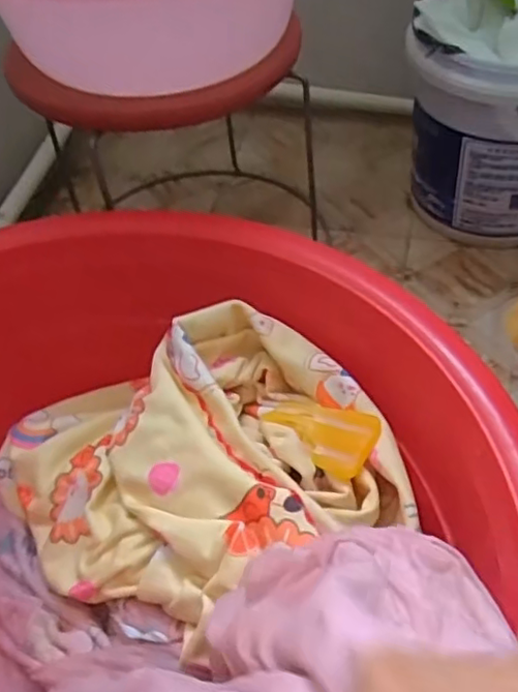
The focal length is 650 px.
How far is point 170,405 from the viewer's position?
1.795 ft

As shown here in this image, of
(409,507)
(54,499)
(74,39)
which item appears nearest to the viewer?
(409,507)

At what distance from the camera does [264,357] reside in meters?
0.602

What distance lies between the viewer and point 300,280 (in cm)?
58.3

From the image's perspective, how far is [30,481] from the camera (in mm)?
614

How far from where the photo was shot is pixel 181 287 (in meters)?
0.641

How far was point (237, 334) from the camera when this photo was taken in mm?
606

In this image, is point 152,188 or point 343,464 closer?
point 343,464

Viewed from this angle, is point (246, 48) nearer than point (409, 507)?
No

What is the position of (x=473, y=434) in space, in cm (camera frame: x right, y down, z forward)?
(15.7, 6.5, 46.8)

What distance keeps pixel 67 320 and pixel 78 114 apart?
19.6 cm

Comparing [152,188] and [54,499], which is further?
[152,188]

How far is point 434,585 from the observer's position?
0.363 m

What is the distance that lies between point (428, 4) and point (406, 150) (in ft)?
1.097

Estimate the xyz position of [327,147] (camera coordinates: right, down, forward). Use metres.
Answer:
(0.109, -0.315, 1.031)

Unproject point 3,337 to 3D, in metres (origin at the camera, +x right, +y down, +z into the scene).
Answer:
(-0.251, -0.008, 0.657)

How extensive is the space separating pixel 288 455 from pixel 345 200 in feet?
1.810

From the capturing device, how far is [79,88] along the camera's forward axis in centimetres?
60.3

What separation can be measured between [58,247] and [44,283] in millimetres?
42

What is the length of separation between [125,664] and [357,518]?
20.4 centimetres

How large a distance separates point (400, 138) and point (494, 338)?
0.422 metres

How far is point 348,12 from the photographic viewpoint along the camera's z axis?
3.278 ft

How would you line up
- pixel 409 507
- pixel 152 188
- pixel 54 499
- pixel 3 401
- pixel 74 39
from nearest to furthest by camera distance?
1. pixel 409 507
2. pixel 74 39
3. pixel 54 499
4. pixel 3 401
5. pixel 152 188
